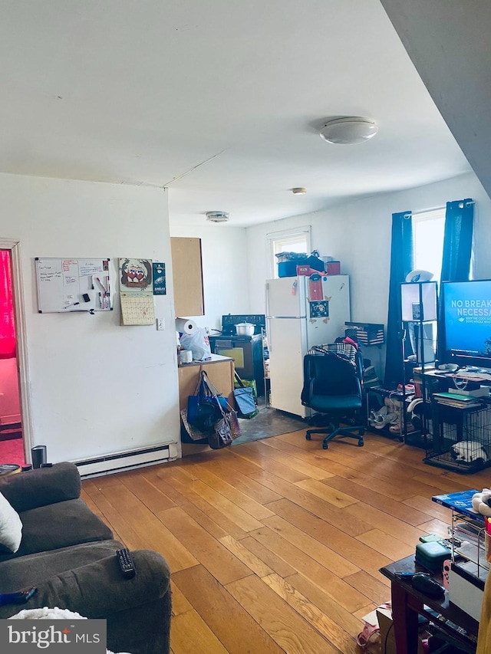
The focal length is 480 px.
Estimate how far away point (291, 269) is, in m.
5.484
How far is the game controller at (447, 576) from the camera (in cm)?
151.5
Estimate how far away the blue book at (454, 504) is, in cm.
168.5
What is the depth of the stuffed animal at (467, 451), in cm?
379.9
